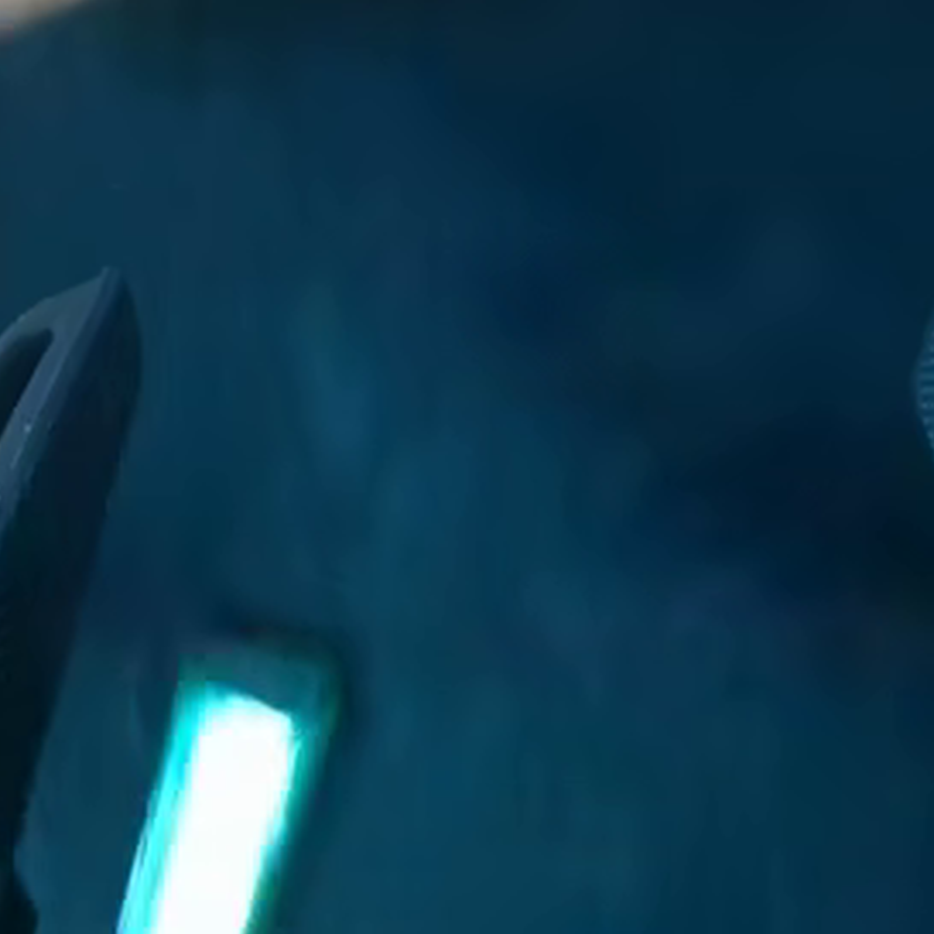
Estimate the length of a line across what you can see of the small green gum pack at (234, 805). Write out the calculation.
Physical size ≈ 3.1 cm
Endpoints: (157, 787), (300, 821)
Size in the image = √((300 − 157)² + (821 − 787)²) = 147 px
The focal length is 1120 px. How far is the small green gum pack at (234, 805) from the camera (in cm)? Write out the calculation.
Distance from the camera = focal length × physical size ÷ size in the image = 1120 × 3.1 ÷ 147 = 23.6 cm
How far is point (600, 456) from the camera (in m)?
0.20
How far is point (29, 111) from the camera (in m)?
0.19
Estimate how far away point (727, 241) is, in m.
0.18
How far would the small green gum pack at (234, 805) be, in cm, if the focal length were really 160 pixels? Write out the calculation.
Distance from the camera = focal length × physical size ÷ size in the image = 160 × 3.1 ÷ 147 = 3.4 cm
